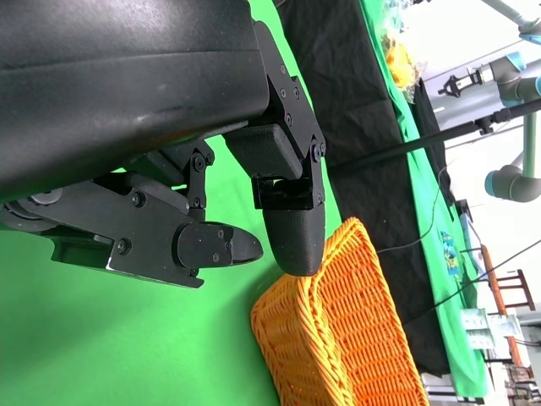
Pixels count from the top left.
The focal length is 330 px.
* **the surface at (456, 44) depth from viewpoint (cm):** 151.1
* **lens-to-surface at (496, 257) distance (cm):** 175.9
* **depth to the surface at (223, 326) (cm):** 27.8
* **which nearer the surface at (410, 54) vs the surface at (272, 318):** surface at (272, 318)
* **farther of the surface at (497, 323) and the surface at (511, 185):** surface at (511, 185)
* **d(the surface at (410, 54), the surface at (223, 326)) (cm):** 81.8
